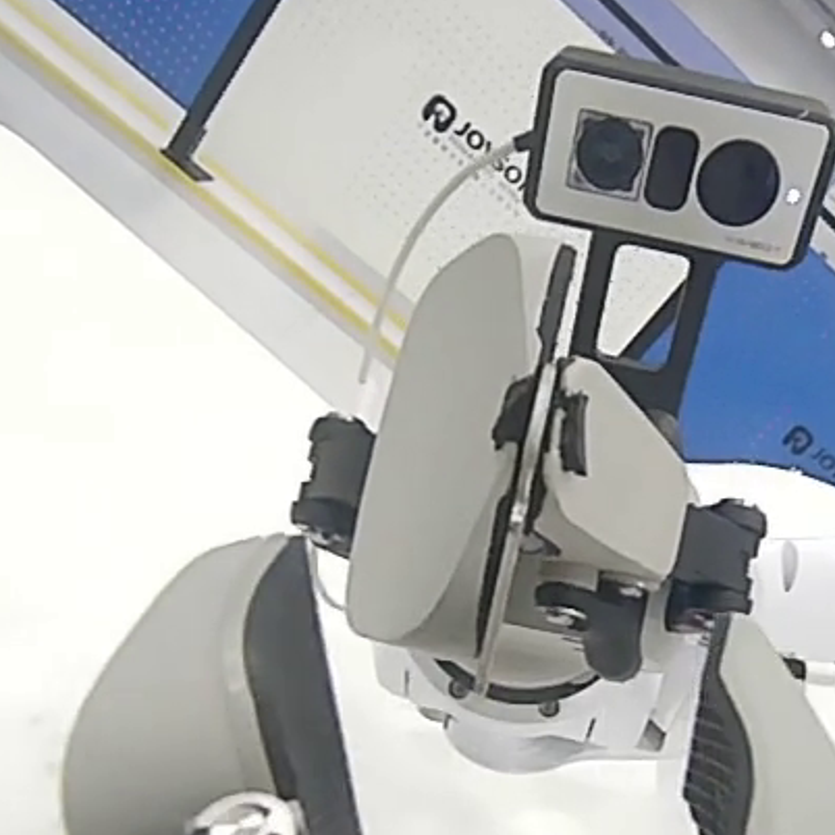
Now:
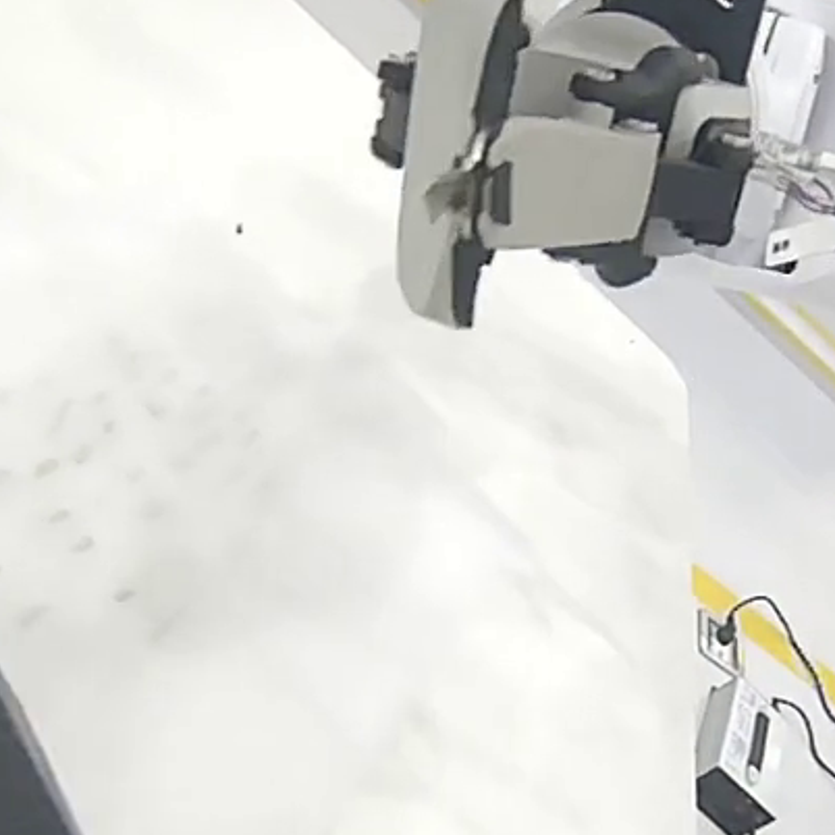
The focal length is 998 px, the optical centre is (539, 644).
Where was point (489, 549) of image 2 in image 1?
out of view
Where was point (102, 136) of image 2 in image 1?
[168, 510]
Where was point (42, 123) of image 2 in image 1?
[122, 502]
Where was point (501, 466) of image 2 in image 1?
[491, 776]
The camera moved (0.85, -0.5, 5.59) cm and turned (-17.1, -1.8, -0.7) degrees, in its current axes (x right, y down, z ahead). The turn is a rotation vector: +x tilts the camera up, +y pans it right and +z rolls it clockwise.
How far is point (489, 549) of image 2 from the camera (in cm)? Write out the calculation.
In image 1: out of view, so can't triangulate
Depth ~ 40.4 cm
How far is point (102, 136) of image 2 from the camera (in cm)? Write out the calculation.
In image 1: (168, 510)
Lens distortion: too large to triangulate
Depth ~ 36.6 cm
